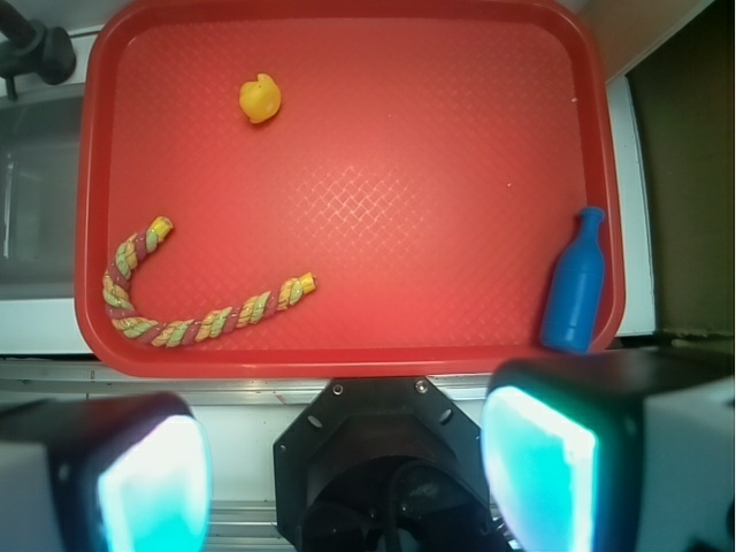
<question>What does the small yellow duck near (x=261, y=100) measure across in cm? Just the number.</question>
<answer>3.2</answer>
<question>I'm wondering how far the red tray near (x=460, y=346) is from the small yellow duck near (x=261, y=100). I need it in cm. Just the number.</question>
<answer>23.6</answer>
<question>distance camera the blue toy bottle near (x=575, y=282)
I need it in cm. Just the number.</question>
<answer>27.0</answer>
